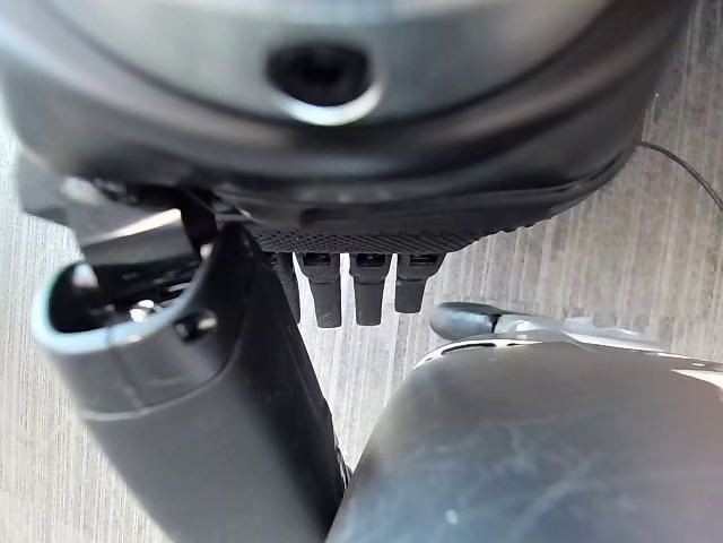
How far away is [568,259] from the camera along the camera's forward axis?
573mm

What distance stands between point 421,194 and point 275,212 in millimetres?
29

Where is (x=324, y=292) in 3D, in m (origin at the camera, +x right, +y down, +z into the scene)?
(-0.017, 0.004, 0.158)

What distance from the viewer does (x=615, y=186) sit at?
0.548 m

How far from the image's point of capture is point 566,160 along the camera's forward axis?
6.1cm

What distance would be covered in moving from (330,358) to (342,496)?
2.272 feet

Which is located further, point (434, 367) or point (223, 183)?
point (434, 367)

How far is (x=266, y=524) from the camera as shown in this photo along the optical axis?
0.210 ft

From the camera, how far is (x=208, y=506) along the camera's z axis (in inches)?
2.39

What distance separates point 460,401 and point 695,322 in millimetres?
657

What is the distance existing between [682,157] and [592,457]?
66.9 centimetres

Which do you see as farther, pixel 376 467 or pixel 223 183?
pixel 376 467

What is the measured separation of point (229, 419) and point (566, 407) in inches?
3.18

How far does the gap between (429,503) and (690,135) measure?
0.713 metres

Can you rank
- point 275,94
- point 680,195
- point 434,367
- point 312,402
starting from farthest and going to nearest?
point 680,195
point 434,367
point 312,402
point 275,94

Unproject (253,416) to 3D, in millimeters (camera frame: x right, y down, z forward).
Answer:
(-17, 21, 54)

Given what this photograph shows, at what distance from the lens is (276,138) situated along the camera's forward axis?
0.164 ft

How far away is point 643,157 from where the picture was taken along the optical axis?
0.534 metres

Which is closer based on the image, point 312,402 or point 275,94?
point 275,94

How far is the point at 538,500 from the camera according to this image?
0.207 ft

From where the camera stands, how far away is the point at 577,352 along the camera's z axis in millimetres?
126

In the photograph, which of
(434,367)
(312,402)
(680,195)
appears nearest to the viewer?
(312,402)

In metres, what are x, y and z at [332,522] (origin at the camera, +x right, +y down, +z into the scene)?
(-0.006, 0.050, 0.072)
